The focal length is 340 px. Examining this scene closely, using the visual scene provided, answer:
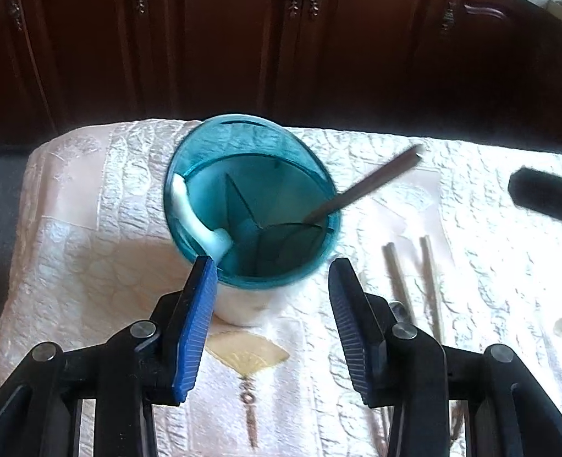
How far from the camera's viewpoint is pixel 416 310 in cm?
31.9

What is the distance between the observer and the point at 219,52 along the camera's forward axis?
821 millimetres

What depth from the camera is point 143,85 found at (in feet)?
2.877

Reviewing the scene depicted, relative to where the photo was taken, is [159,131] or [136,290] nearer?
[136,290]

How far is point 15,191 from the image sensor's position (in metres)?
0.943

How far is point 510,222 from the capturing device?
394 millimetres

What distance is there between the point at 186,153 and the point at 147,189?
0.415 feet

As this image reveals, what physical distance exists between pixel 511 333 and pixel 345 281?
32.4 cm

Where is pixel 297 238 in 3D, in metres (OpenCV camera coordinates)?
(0.012, 0.007, 0.240)

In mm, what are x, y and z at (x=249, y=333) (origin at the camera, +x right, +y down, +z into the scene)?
(-27, 93, 291)

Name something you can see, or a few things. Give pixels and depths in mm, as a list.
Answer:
- brown-handled utensil (363,185): 196 mm
- teal holder (253,206): 276 mm

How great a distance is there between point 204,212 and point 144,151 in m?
0.141

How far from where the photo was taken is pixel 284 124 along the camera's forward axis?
1052 mm

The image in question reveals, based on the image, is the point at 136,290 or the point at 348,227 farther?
the point at 348,227

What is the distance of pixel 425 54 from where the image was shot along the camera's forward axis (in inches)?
33.31

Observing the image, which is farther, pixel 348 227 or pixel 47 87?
pixel 47 87

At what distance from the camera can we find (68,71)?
789 millimetres

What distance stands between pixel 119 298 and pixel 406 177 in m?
0.337
